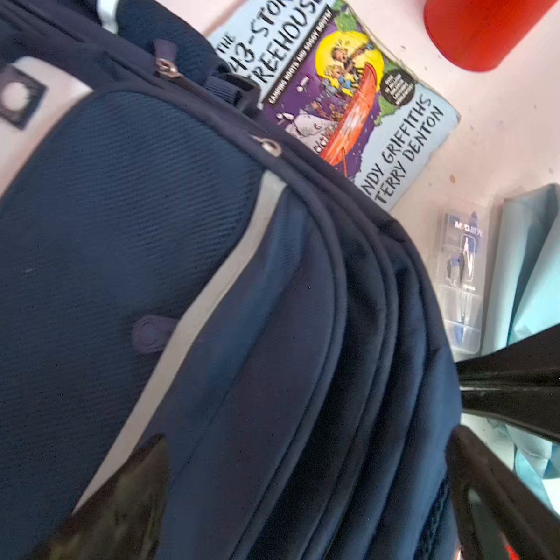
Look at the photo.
Determine whether the gripper is lined up with the navy backpack located at <119, 269> to a tolerance of 0.04 meters.
Answer: No
How much more forward travel do the fingers need to be level with the navy backpack located at <119, 269> (m)?
Answer: 0.051 meters
